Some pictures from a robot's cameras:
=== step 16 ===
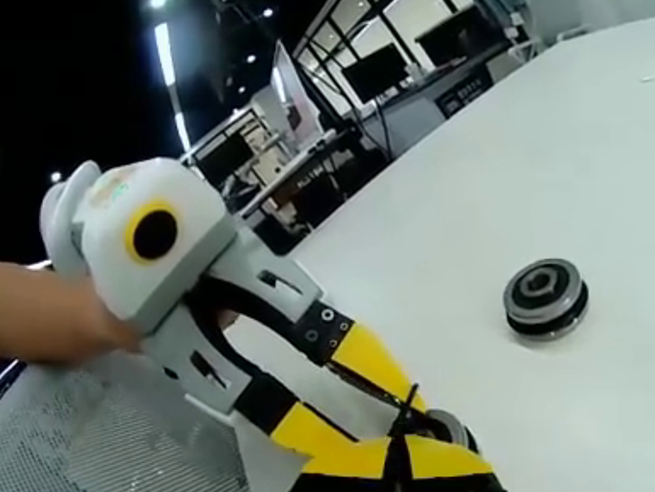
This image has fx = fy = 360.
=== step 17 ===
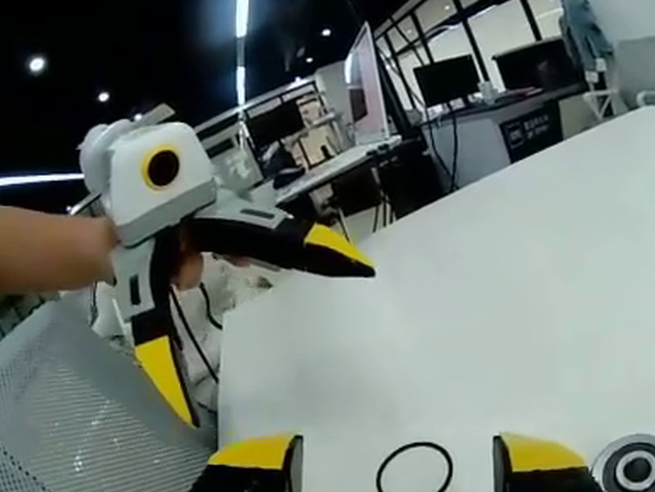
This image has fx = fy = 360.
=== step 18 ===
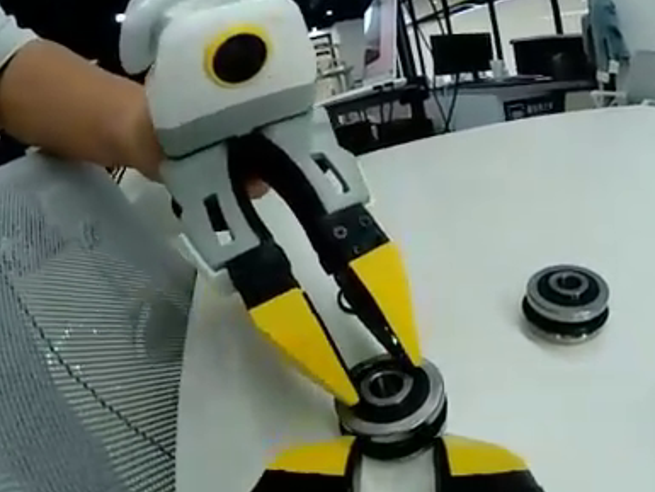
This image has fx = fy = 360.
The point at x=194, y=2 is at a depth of 4.8 inches.
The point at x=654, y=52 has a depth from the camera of 48.5 inches.
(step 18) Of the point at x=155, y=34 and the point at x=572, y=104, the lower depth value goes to the point at x=155, y=34.
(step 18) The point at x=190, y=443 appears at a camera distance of 5.6 inches.
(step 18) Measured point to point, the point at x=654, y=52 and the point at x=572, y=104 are 28.1 inches apart.
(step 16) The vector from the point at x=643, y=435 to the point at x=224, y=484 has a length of 9.8 inches.
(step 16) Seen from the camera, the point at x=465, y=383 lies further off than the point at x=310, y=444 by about 1.2 inches.
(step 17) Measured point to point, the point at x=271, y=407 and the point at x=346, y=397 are 2.8 inches apart.
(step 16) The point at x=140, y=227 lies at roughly 5.4 inches from the camera.
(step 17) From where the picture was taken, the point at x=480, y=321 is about 10.0 inches away.
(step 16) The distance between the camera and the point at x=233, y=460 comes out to 9.4 inches.
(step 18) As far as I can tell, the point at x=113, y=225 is 10.4 inches from the camera.
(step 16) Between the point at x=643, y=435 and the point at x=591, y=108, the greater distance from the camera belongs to the point at x=591, y=108.
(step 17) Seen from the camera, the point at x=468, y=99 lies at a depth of 93.1 inches.
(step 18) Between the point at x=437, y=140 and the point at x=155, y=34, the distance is 21.6 inches.
